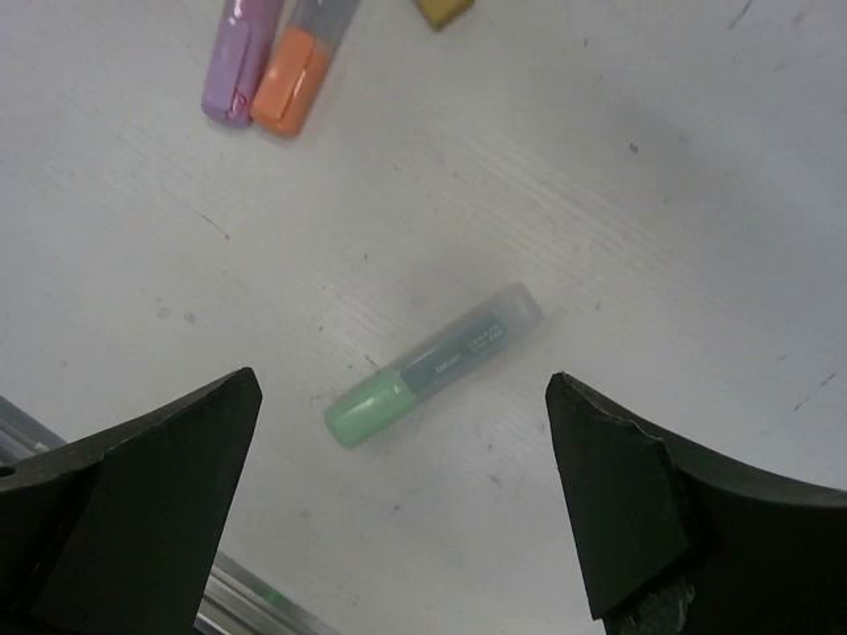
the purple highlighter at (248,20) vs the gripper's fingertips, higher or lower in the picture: Higher.
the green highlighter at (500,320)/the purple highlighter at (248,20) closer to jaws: The green highlighter.
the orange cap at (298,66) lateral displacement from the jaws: 0.051 metres to the left.
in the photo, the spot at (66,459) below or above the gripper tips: Below.
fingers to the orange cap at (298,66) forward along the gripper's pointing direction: 0.153 metres.
